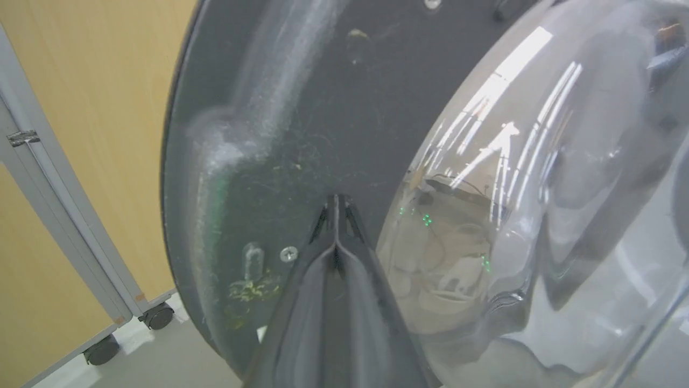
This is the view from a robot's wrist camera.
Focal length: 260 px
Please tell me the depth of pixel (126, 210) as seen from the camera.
approximately 41 cm
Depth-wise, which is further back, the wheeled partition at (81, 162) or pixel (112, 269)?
pixel (112, 269)
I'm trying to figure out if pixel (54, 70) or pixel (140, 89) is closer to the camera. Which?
pixel (54, 70)
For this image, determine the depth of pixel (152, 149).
approximately 39 cm
